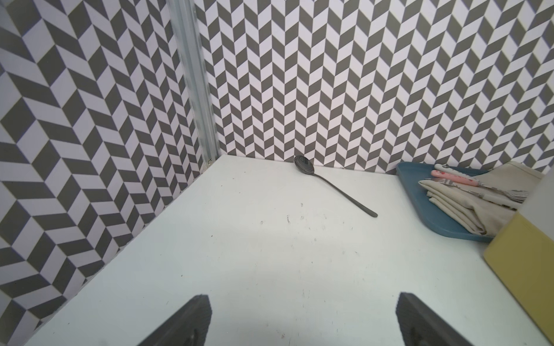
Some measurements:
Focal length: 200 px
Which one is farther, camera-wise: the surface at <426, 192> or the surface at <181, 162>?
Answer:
surface at <181, 162>
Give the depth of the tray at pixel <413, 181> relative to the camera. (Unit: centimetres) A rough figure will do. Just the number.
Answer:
38
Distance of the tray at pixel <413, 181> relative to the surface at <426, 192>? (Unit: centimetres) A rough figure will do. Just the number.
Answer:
3
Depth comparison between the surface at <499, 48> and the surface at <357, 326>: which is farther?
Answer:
surface at <499, 48>
